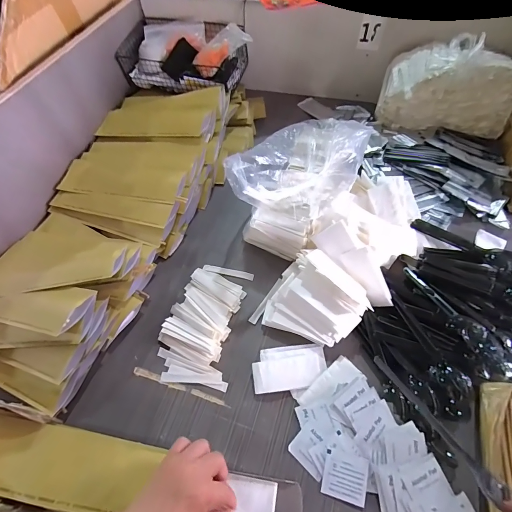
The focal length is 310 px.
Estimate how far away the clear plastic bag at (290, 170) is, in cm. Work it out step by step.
Opposite edges: (239, 198), (373, 129)
Real size: about 25.3 cm
Size in the image = sqrt((373 - 239)^2 + (198 - 129)^2) = 151 px
Distance from the camera = focal length * real size / size in the image = 310 * 25.3 / 151 = 51.9 cm
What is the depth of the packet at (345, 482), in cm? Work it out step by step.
Opposite edges: (350, 453), (341, 500)
Real size: about 5.9 cm
Size in the image = sqrt((350 - 341)^2 + (500 - 453)^2) = 48 px
Distance from the camera = focal length * real size / size in the image = 310 * 5.9 / 48 = 38.1 cm
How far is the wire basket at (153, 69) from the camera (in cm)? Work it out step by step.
Opposite edges: (115, 55), (247, 55)
Real size: about 31.7 cm
Size in the image = 247 - 115 = 132 px
Distance from the camera = focal length * real size / size in the image = 310 * 31.7 / 132 = 74.4 cm
